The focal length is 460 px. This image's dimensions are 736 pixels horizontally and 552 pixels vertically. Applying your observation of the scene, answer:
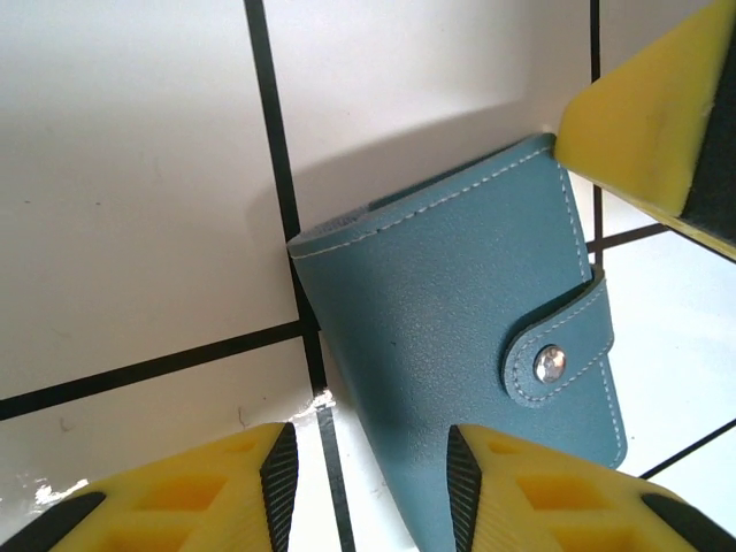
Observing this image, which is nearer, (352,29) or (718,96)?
(718,96)

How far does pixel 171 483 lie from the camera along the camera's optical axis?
0.230 ft

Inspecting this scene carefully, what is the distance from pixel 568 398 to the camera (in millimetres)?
122

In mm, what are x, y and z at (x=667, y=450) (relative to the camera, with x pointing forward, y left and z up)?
(184, -124, -70)

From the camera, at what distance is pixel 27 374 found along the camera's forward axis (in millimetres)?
85

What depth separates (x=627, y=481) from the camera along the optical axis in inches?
2.63

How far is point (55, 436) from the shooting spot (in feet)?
0.291

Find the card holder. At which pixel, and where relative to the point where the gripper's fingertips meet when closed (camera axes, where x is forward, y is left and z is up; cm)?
(460, 299), offset (0.7, -2.0, 3.0)

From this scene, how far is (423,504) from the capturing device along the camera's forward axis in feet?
0.370

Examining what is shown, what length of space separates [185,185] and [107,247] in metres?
0.019

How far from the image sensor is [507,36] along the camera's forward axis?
11.9 cm

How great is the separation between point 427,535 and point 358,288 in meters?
0.071

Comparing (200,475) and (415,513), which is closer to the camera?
(200,475)

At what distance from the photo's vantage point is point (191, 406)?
0.099 metres

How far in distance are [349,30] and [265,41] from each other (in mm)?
20

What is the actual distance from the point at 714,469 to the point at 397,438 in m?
0.186

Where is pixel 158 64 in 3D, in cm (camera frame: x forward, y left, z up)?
(8.6, 4.0, 4.1)

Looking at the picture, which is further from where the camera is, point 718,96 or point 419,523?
point 419,523
